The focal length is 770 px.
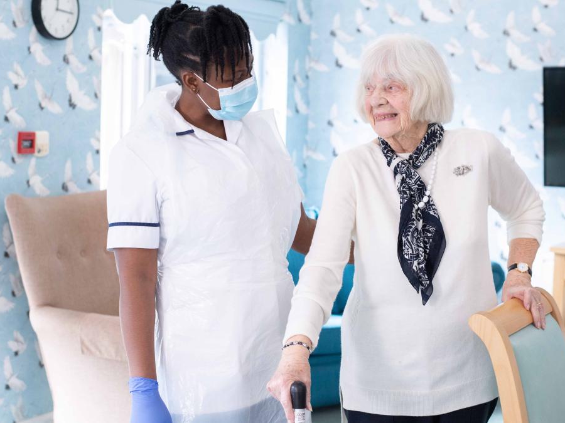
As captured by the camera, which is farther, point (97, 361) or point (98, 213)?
point (98, 213)

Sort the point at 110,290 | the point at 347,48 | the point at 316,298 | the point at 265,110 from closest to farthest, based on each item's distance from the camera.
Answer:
the point at 316,298
the point at 265,110
the point at 110,290
the point at 347,48

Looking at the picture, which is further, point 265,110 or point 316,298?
point 265,110

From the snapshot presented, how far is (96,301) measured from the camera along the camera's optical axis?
3069 millimetres

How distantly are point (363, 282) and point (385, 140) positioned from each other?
295 mm

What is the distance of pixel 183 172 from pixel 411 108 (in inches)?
18.3

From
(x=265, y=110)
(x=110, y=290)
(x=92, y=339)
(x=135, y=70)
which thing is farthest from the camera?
(x=135, y=70)

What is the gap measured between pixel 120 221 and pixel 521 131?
344 centimetres

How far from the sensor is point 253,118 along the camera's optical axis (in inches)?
68.8

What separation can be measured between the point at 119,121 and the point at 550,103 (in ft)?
7.60

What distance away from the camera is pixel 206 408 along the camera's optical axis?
1555 millimetres

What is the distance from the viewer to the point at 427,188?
1477mm

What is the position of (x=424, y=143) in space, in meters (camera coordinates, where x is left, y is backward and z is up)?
(-0.28, -1.52, 0.14)

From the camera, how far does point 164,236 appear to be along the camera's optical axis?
1.53m

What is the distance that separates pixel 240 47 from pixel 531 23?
3.24 metres

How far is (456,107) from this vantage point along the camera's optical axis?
468 centimetres

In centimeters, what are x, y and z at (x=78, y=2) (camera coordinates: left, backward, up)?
(88, -334, 90)

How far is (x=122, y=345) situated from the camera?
100 inches

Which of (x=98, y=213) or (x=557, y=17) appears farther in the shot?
(x=557, y=17)

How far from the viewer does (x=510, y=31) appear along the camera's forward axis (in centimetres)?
442

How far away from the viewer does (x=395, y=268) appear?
1444 mm

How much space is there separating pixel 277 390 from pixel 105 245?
2096 mm

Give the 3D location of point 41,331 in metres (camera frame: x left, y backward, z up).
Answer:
(0.88, -2.83, -0.44)
